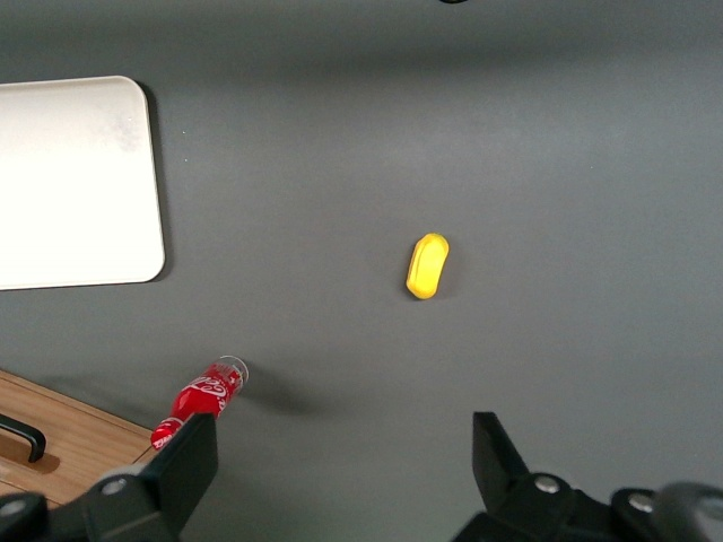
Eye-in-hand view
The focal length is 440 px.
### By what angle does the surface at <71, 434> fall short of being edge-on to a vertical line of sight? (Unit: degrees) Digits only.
2

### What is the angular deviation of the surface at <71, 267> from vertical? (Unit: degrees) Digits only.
90

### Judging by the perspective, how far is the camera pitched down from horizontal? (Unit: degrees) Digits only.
82

